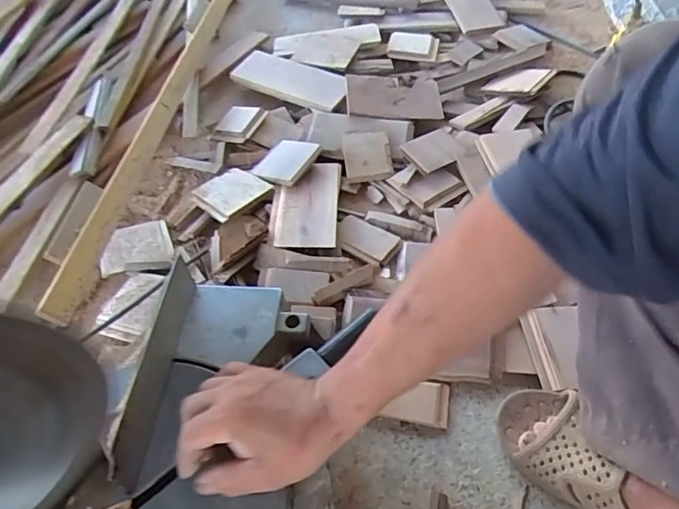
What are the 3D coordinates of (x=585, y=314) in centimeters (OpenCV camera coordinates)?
(22.9, 5.5, 46.2)

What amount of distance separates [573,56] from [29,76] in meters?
1.009

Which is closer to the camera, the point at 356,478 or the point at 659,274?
the point at 659,274

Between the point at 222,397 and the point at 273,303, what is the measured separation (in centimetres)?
14.4

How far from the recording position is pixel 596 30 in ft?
3.428

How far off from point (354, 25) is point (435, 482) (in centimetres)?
88.2

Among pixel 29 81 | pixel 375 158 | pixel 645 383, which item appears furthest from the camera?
pixel 29 81

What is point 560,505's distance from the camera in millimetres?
502

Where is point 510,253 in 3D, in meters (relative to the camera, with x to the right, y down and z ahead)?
(0.120, -0.001, 0.350)

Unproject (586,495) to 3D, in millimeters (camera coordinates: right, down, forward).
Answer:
(229, 224, 461)

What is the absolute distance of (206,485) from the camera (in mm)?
397

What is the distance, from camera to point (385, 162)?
77.0 cm

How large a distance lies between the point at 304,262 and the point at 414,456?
26.7 centimetres

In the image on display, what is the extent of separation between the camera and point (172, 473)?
424mm

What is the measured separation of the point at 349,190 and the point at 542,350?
35.9cm

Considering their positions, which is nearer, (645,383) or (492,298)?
(492,298)

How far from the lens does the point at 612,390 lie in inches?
17.67

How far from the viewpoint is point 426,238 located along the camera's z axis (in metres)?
0.704

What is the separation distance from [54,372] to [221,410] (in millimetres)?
145

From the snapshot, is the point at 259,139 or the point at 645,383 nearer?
the point at 645,383

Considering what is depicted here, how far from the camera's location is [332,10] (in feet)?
3.616

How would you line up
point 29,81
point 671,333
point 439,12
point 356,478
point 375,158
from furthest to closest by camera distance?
point 439,12
point 29,81
point 375,158
point 356,478
point 671,333

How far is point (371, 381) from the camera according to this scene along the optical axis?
37.3 centimetres
